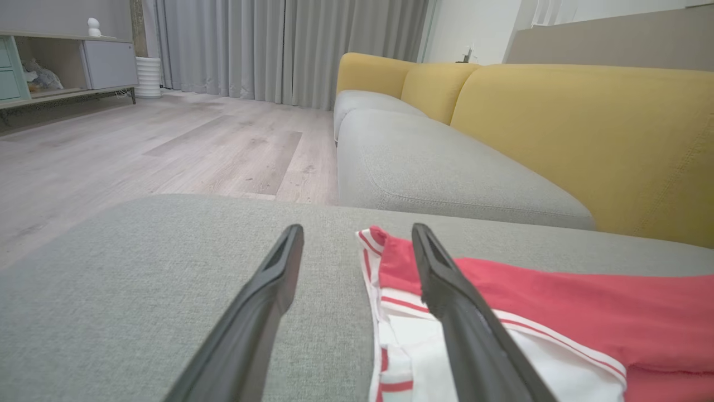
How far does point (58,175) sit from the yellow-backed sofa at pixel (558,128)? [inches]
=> 70.8
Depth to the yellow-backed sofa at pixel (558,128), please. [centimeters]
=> 79.4
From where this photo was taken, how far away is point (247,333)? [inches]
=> 2.4
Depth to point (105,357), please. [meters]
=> 0.149
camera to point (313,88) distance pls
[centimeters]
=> 325.0
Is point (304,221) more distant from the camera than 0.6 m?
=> Nope
